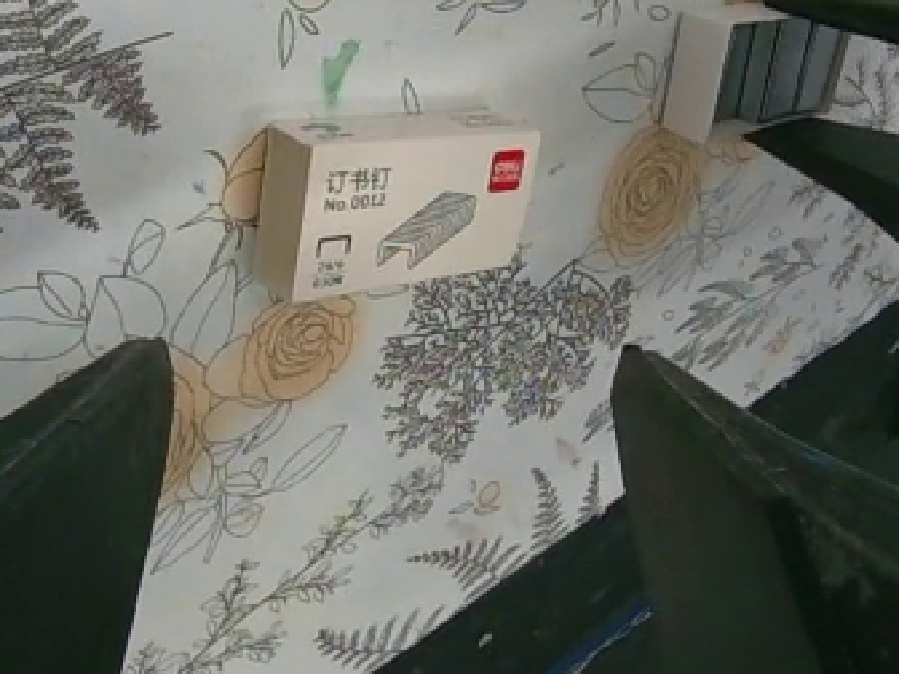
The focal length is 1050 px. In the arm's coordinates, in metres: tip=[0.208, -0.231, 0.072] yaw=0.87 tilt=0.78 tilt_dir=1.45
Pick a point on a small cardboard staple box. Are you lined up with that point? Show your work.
Small cardboard staple box: at (402, 199)
Spot straight below the gripper: (199, 231)
Offset right in the image ≈ 0.033 m
Offset up in the image ≈ 0.003 m
Image right, in the arm's axes = (cos(yaw), sin(yaw)) = (cos(0.87), sin(0.87)) = (0.645, 0.764)
Image up, in the arm's axes = (-sin(yaw), cos(yaw)) = (-0.764, 0.645)
Move = offset right * image right + offset up * image up = 0.033 * (0.645, 0.764) + 0.003 * (-0.764, 0.645) = (0.019, 0.027) m
Goal = tip + move = (0.208, -0.231) + (0.019, 0.027) = (0.227, -0.204) m
Distance to move = sqrt(0.019^2 + 0.027^2) = 0.033 m
Lined up (within 0.02 m)? 0.033 >= 0.02, so no
